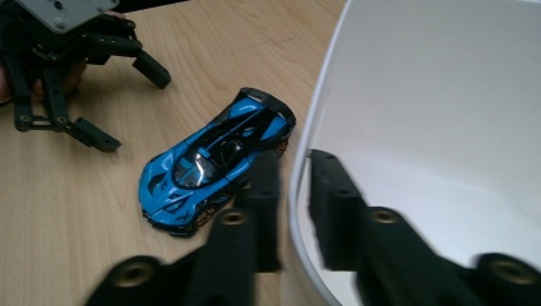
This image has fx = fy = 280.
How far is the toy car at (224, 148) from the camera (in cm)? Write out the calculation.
Real span ≈ 15.4 cm
Edges: (146, 219), (278, 101)
Apparent span = √((278 − 146)² + (219 − 101)²) = 177 px
Depth = focal length × real span / apparent span = 280 × 15.4 / 177 = 24.4 cm
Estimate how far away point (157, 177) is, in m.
0.224
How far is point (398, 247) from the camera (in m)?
0.059
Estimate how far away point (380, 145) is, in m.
0.234
